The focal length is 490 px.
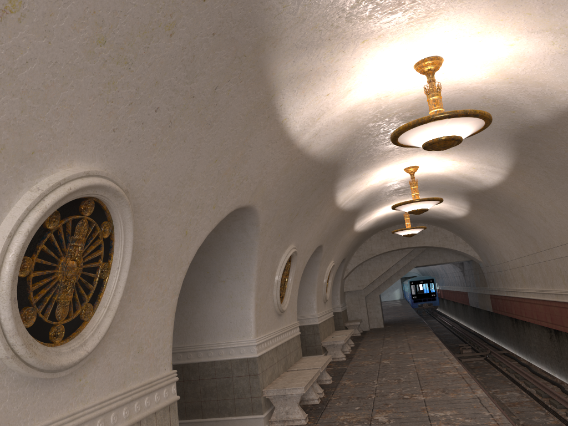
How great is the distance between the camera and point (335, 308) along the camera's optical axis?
61.1 ft

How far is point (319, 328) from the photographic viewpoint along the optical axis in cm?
1288

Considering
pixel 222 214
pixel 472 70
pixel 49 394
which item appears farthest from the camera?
pixel 472 70

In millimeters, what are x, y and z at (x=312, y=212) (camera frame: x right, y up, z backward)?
(511, 15, -8797)

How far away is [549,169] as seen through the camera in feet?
25.5

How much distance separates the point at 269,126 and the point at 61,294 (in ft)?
8.61

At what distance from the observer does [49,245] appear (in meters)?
3.31

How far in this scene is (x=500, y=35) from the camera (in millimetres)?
4642

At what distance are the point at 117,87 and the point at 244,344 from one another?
4.98m

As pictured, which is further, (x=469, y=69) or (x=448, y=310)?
(x=448, y=310)

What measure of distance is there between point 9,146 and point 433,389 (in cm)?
758

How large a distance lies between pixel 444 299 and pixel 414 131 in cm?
3535

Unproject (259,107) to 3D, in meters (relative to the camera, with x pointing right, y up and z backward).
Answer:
(-0.21, 0.94, -4.36)

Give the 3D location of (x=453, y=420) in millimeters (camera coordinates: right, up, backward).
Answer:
(2129, -2610, -6181)

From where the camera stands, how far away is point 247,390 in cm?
693

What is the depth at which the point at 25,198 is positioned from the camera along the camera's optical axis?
97.1 inches

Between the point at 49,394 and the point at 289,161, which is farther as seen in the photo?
the point at 289,161

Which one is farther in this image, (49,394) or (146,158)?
(146,158)

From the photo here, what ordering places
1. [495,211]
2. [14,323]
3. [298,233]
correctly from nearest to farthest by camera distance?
[14,323] < [298,233] < [495,211]

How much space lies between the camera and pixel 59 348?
9.31 ft

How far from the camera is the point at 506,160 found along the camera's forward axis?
8379 mm

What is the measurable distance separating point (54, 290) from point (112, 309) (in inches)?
22.0

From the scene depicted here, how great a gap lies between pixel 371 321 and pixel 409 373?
38.2ft
